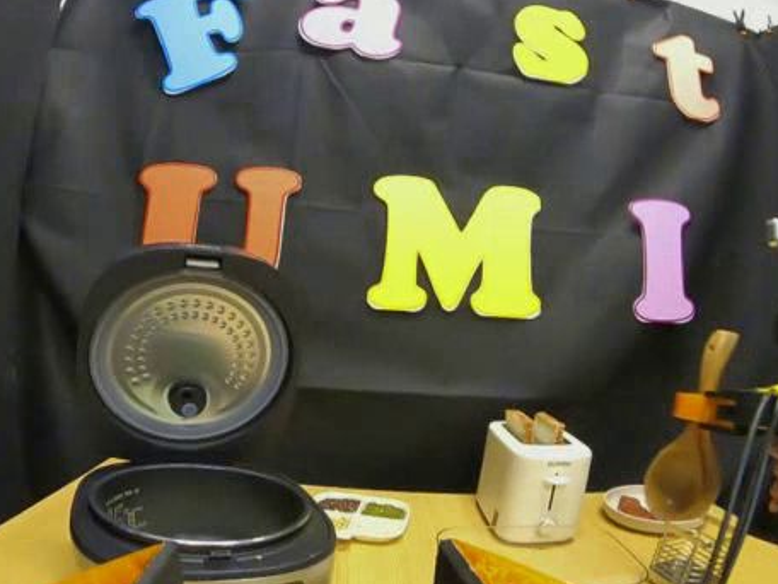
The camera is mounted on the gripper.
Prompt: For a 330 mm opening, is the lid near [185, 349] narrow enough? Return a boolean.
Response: True

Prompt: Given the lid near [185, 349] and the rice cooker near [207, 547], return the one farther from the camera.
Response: The lid is farther.

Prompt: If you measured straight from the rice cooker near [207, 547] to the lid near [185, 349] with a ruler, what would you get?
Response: Approximately 240 mm.

